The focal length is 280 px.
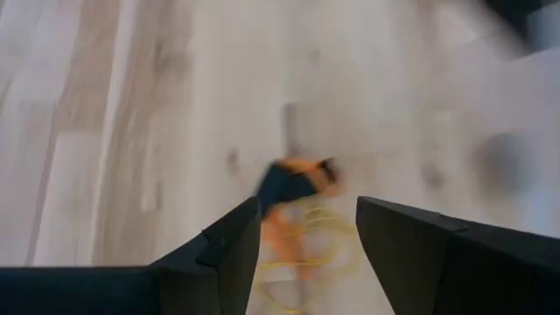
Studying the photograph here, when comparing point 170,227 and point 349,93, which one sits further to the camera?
point 349,93

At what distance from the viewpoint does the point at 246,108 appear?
28.2cm

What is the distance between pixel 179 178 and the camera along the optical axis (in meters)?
0.259

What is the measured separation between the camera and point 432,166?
0.266 meters

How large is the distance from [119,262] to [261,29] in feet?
0.881

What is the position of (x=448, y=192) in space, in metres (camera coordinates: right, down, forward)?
(0.153, 0.030, 0.258)

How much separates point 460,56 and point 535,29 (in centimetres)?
18.9

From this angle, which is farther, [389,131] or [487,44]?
[487,44]

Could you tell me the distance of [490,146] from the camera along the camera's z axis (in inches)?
10.76

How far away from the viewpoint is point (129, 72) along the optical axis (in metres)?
0.293

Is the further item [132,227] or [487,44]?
[487,44]

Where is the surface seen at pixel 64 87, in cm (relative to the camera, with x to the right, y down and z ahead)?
(-22.4, -7.5, 28.7)

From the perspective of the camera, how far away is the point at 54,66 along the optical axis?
294 millimetres

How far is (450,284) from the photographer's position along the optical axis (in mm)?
61

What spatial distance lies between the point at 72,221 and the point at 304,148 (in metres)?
0.217

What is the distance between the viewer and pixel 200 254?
0.065 metres

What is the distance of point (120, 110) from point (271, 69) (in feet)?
0.518

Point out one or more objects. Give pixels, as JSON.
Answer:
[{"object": "bands", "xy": [327, 215]}]
